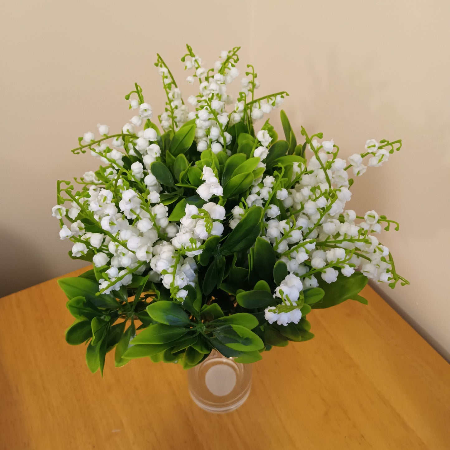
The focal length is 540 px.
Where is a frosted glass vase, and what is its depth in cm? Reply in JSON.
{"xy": [219, 383], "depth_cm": 65.9}
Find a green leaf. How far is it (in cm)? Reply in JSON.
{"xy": [87, 291], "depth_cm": 48.1}
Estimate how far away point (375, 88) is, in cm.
63.3
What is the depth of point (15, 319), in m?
0.738
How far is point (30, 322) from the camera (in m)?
0.735
